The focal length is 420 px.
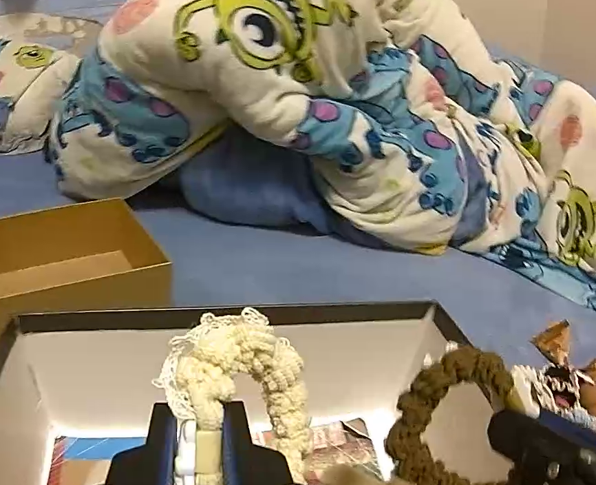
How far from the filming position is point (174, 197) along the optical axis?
706mm

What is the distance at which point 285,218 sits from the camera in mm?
633

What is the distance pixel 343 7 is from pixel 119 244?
1.405ft

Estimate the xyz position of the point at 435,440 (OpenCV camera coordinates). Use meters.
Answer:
(0.115, 0.146, 0.293)

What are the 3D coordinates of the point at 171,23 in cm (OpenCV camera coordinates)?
(-13.1, -26.4, 43.7)

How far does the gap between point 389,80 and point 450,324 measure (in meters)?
0.456

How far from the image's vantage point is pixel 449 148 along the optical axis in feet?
2.082

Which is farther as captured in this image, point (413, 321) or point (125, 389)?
point (413, 321)

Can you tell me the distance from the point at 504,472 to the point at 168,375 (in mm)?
225

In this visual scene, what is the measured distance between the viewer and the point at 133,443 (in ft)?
0.912

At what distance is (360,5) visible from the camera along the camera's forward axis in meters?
0.500

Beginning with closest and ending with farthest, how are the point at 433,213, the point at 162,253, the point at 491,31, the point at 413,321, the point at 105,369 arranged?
the point at 105,369, the point at 413,321, the point at 162,253, the point at 433,213, the point at 491,31

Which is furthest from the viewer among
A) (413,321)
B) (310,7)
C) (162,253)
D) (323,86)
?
(323,86)

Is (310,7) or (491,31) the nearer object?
(310,7)

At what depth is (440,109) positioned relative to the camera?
26.51 inches

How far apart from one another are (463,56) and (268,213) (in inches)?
19.83

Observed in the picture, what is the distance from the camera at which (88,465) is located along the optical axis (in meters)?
0.251

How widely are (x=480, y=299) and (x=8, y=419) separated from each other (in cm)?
58.1

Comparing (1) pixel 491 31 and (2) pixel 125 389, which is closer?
(2) pixel 125 389

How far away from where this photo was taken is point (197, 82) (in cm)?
48.2

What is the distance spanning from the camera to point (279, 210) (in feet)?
2.041

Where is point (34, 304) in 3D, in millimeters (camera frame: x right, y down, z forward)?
(-224, 49, 310)

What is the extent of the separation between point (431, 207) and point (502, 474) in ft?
1.495
